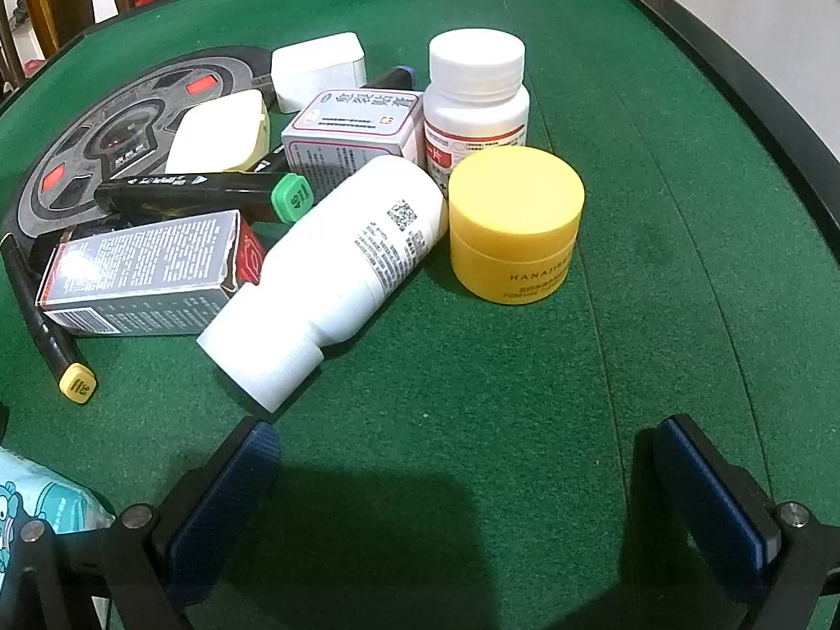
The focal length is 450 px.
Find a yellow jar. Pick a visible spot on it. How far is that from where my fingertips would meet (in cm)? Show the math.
Where the fingertips would meet: at (468, 417), depth ≈ 12.9 cm
Yellow jar: at (516, 200), depth ≈ 12.1 cm
Ahead = object depth − fingertip depth = 12.1 − 12.9 = -0.8 cm
Right of the fingertips ≈ 1.3 cm
Down from the fingertips ≈ -6.2 cm
Total distance = √(ahead² + right² + down²) = √((-0.8)² + 1.3² + (-6.2)²) = 6.4 cm
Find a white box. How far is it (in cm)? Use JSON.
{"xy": [312, 67], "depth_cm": 19.9}
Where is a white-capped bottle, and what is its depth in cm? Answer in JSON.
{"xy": [356, 246], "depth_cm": 11.4}
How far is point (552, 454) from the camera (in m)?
0.113
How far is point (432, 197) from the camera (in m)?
0.128
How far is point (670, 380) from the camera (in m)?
0.124
